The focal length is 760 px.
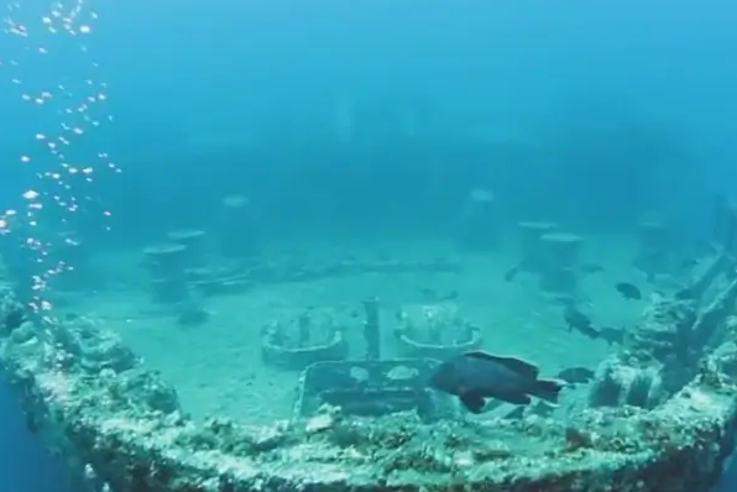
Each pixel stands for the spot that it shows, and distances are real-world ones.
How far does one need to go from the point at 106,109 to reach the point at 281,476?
66.1 meters

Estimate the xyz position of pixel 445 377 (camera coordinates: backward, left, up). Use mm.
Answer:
(-4575, -466, -794)

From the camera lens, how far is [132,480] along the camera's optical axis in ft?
15.1

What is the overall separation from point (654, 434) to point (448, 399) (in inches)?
121

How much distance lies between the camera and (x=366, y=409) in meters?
7.65

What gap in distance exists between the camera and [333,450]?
4.18 metres

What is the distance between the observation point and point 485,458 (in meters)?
4.09

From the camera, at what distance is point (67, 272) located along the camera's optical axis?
15.3 meters

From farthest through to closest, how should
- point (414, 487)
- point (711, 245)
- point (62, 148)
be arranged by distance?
point (62, 148) → point (711, 245) → point (414, 487)

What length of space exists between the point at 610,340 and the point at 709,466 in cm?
562

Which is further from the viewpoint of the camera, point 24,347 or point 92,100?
point 92,100

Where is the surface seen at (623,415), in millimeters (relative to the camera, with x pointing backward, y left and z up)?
(-4813, -1627, -1083)

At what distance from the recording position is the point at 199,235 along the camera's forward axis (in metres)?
14.5

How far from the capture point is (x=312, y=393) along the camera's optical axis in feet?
26.4

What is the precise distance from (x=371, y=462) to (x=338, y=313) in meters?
8.88

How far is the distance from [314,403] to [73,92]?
7003 centimetres

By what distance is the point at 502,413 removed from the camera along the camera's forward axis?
7837mm

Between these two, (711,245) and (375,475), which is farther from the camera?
(711,245)

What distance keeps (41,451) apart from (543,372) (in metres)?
7.35

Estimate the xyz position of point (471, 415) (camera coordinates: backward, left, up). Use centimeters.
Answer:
(-740, -101, -166)

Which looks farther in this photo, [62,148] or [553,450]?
[62,148]

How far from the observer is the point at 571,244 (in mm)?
12822

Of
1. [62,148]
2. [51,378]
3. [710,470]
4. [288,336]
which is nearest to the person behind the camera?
[710,470]
